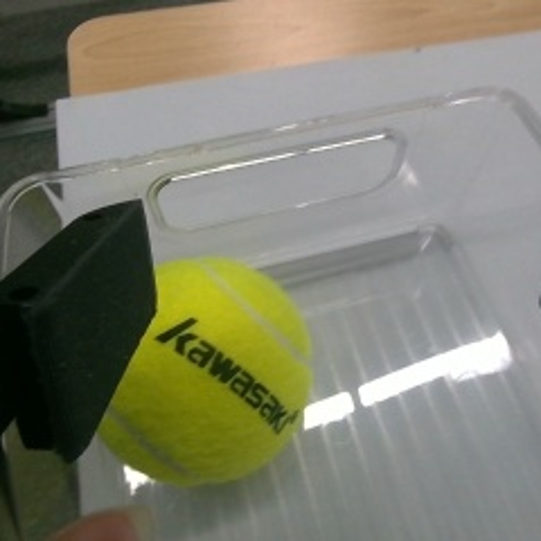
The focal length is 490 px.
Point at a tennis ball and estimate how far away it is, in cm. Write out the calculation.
Location: (204, 418)
Endpoints: (180, 482), (255, 272)
Size in the image = √((255 - 180)² + (482 - 272)²) = 223 px
True size ≈ 6.2 cm
Depth = focal length × true size / size in the image = 490 × 6.2 / 223 = 13.6 cm
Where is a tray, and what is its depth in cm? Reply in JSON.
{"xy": [388, 204], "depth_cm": 22.8}
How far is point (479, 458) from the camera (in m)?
0.173
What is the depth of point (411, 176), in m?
0.237
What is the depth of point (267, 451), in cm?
14.0
